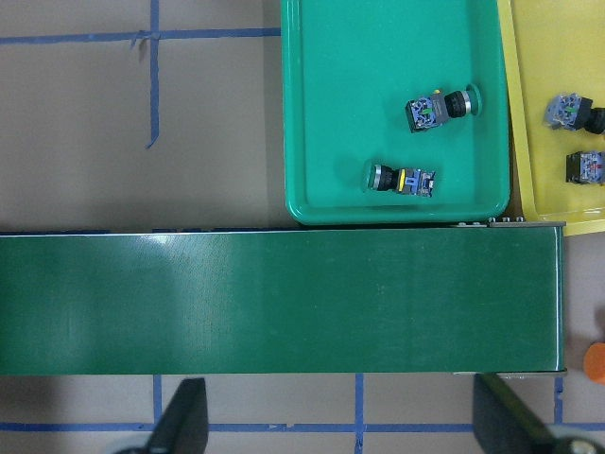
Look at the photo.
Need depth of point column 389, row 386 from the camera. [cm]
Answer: 53.0 cm
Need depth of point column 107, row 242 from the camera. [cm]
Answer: 46.8 cm
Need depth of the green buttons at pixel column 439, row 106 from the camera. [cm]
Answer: 49.0 cm
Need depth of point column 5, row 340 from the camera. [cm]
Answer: 47.4 cm
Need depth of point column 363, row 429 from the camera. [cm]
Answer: 53.3 cm
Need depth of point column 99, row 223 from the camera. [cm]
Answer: 54.1 cm
